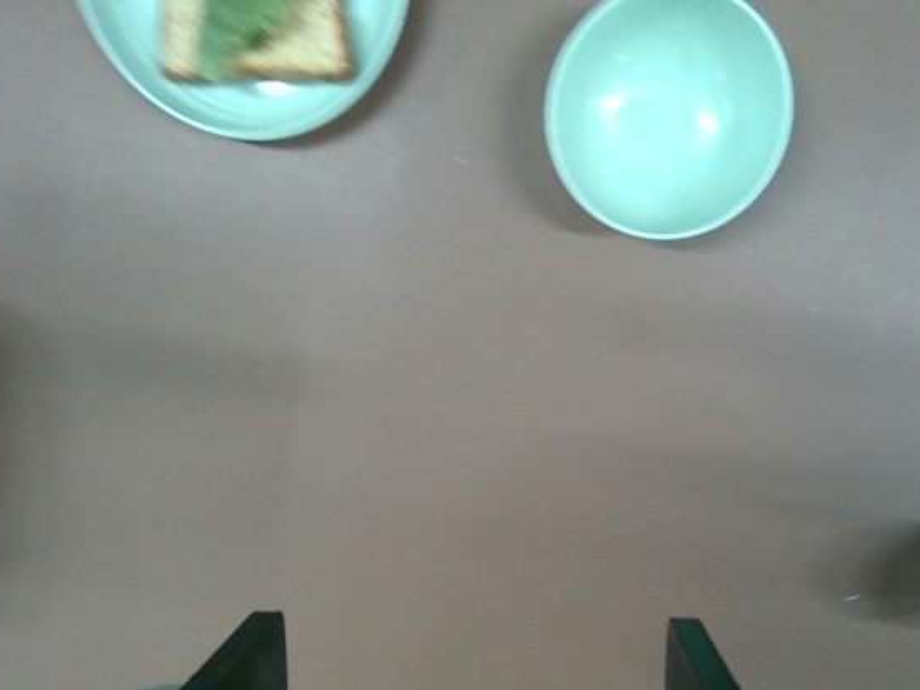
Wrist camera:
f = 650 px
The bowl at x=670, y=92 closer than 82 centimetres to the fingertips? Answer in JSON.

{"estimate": true}

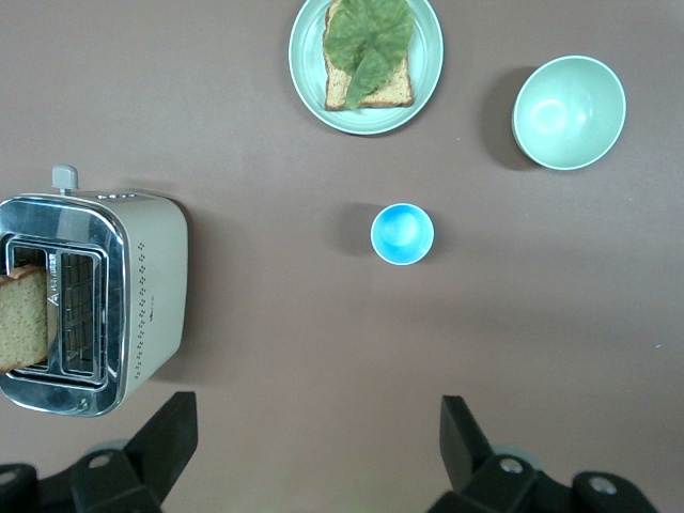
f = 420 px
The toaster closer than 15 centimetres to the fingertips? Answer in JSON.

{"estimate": false}

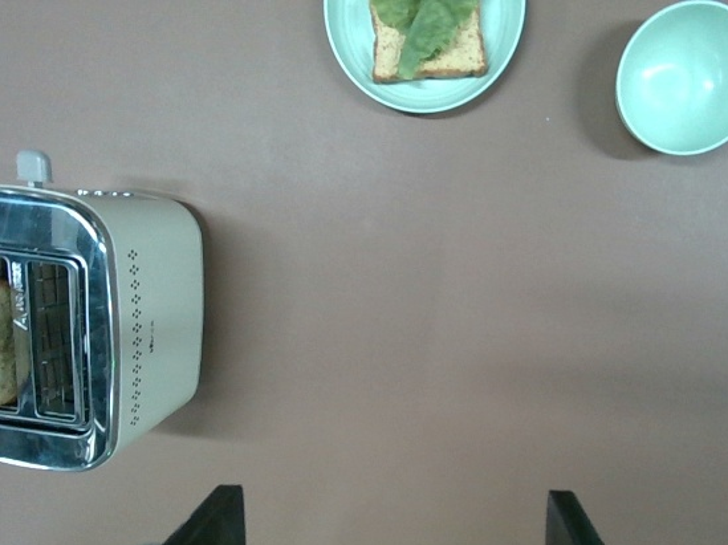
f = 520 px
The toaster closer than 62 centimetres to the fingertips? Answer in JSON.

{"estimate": true}

